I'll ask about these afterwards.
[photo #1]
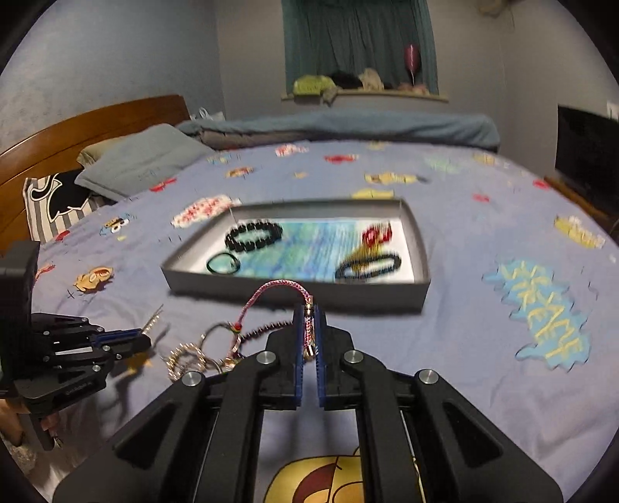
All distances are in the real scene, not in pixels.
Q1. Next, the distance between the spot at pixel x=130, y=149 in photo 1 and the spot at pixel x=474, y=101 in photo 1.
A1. 2.713 m

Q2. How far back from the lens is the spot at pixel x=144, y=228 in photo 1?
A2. 0.463 m

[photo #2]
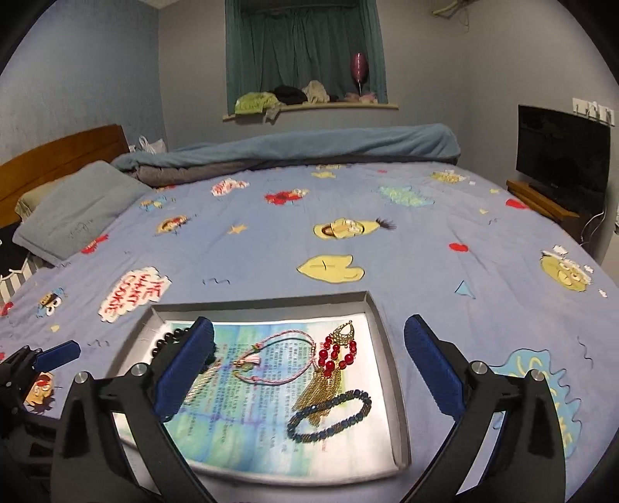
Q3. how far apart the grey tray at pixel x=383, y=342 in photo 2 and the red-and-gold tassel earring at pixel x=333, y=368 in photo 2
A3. 0.056 m

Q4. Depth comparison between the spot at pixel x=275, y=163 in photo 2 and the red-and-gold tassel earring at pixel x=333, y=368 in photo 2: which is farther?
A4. the spot at pixel x=275, y=163 in photo 2

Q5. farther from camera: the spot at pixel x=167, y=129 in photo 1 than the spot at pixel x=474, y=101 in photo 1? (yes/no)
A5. no

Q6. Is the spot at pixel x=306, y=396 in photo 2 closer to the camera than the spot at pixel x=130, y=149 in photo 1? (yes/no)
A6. yes

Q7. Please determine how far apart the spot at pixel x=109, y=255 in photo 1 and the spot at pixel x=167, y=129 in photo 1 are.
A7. 1.081 m

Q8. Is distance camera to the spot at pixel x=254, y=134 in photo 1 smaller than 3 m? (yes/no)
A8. yes

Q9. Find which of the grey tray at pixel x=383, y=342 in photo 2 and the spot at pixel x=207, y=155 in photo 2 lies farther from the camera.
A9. the spot at pixel x=207, y=155 in photo 2

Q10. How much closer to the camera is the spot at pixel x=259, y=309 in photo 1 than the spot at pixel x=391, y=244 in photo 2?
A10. 0.174 m

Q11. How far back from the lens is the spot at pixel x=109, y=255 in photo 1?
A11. 0.380 m

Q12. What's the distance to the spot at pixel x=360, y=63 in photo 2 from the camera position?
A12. 1.884 m

